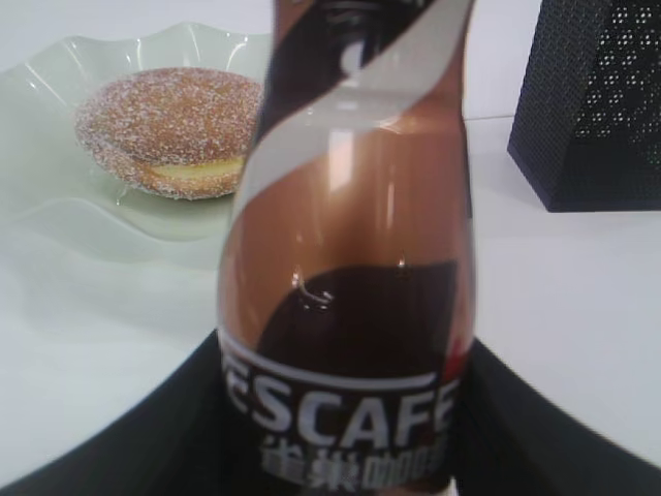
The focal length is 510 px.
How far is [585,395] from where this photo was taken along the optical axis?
17.5 centimetres

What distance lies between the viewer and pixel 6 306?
207 millimetres

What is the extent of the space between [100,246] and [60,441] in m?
0.097

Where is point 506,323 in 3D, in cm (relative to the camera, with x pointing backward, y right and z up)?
(-20.1, 6.9, -3.6)

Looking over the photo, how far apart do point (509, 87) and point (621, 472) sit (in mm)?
371

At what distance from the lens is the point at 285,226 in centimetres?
7.9

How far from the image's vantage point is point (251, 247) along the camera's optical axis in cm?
8.1

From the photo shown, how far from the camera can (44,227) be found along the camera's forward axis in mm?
243

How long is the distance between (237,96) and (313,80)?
6.56 inches

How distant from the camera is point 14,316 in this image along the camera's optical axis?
20.3 centimetres

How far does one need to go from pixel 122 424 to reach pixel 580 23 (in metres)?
0.239

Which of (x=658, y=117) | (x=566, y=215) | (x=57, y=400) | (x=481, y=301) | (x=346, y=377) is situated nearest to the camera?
(x=346, y=377)

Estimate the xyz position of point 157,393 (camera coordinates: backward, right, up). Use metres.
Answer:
(-0.089, -0.030, -0.028)

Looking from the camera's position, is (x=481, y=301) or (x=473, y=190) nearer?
(x=481, y=301)

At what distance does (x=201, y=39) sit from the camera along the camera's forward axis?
326 mm

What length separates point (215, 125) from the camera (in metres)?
0.232

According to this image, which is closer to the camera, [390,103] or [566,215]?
[390,103]

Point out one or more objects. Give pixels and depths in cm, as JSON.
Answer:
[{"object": "bottle", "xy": [352, 259], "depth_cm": 7.8}]
